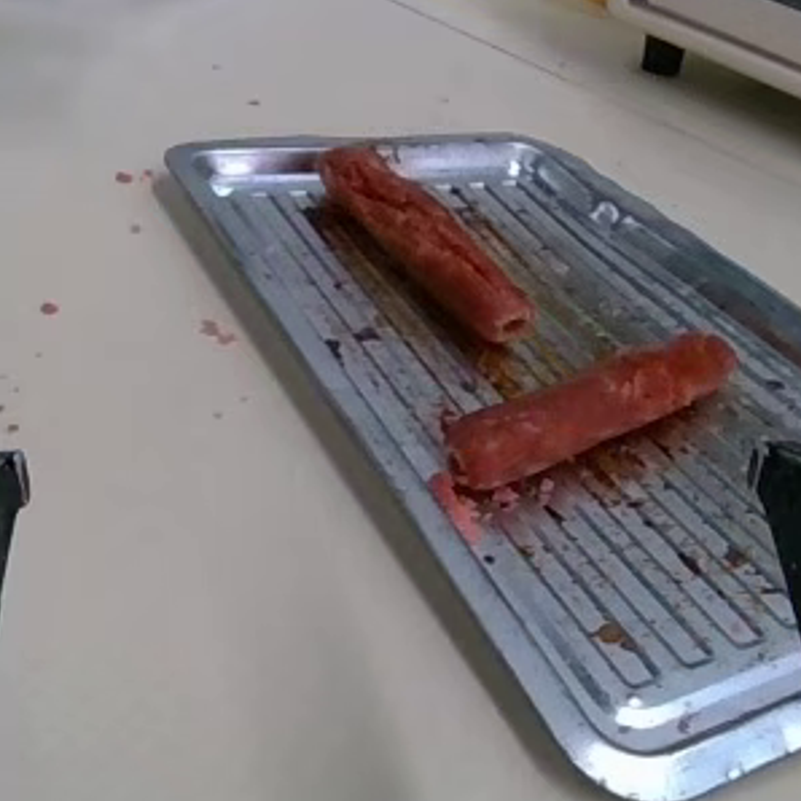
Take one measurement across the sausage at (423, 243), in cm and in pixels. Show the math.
Actual span: about 1.9 cm
Opposite edges: (400, 267), (451, 215)
Span in the image = sqrt((451 - 400)^2 + (267 - 215)^2) = 73 px
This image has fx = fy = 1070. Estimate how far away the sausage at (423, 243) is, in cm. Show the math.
Distance from the camera = focal length * actual span / span in the image = 1070 * 1.9 / 73 = 27.8 cm
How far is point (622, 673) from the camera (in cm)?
19.2
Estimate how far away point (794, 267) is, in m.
0.367
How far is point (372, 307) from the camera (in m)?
0.279
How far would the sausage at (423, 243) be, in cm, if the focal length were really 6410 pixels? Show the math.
Distance from the camera = focal length * actual span / span in the image = 6410 * 1.9 / 73 = 166.8 cm
